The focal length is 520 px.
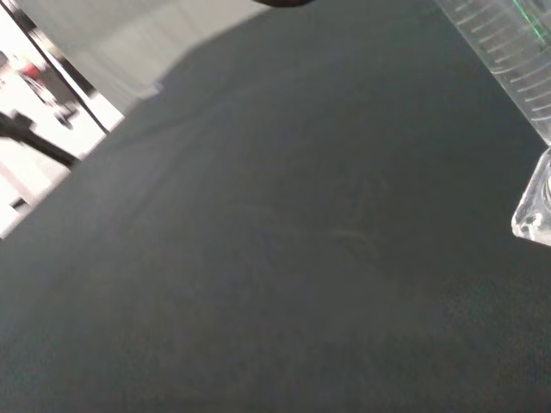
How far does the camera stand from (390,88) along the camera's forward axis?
37.5 cm

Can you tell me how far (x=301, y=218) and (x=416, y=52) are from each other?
0.18 metres

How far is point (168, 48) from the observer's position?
6.406ft

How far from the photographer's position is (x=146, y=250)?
0.38 metres

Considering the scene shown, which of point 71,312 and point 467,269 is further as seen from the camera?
point 71,312

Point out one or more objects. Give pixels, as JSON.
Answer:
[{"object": "marked tube", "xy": [506, 52]}]

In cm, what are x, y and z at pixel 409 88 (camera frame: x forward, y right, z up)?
(35.9, 8.9, 8.1)

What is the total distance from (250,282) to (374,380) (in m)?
0.10

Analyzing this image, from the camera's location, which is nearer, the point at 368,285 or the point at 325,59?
the point at 368,285

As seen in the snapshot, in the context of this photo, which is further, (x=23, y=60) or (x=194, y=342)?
(x=23, y=60)

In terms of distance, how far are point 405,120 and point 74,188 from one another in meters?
0.42

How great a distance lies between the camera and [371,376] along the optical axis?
0.19m

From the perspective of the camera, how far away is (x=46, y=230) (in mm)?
540

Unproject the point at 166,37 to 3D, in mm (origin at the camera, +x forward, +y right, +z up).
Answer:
(1911, -402, 615)

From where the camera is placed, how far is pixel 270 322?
24.2cm

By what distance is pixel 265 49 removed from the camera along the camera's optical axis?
649 millimetres

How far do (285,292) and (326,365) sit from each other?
55 millimetres

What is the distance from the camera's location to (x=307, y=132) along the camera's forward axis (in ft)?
1.28
